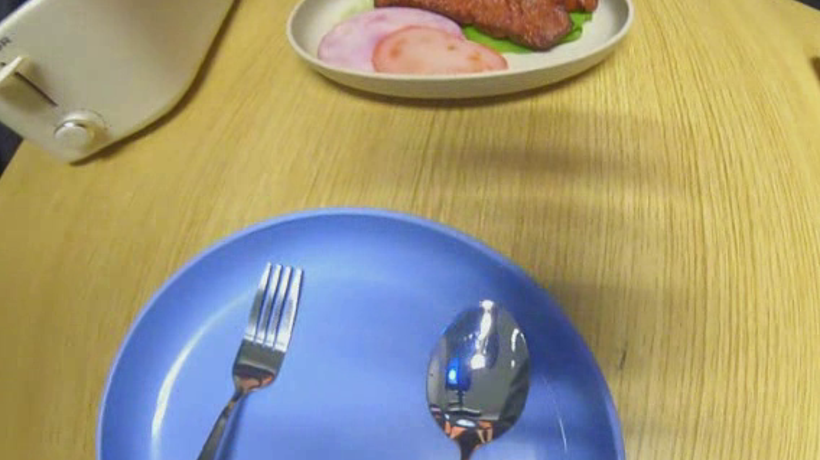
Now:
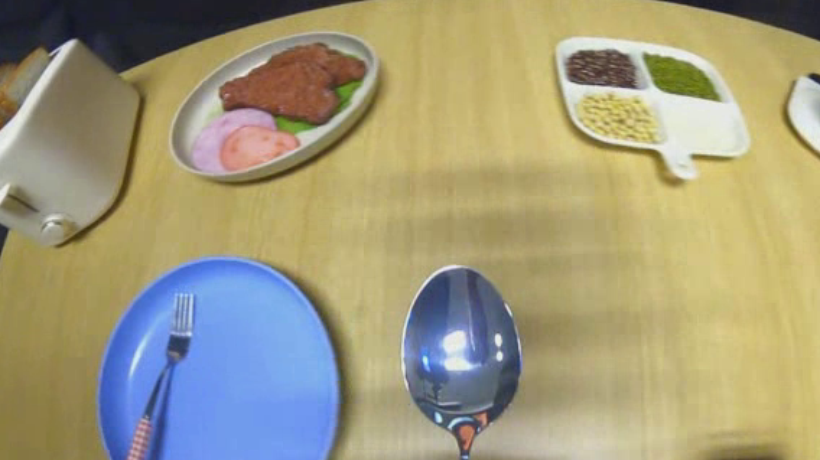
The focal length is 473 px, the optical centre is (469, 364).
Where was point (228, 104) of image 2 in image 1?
[384, 0]
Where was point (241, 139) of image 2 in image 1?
[409, 42]
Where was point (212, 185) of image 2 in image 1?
[350, 96]
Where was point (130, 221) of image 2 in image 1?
[195, 135]
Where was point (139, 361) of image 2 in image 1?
[179, 369]
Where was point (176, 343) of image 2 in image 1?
[255, 352]
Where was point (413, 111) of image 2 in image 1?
[671, 71]
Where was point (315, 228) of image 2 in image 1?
[539, 195]
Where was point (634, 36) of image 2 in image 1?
out of view
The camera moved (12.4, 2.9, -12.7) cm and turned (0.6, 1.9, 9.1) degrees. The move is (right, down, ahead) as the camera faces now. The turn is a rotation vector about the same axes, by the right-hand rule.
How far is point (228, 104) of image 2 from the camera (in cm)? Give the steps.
Same point in image 1: (384, 0)
Lens distortion: too large to triangulate
Depth by eye ≈ 33.0 cm
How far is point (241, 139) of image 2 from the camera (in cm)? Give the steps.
Same point in image 1: (409, 42)
Lens distortion: too large to triangulate
Depth by eye ≈ 32.6 cm
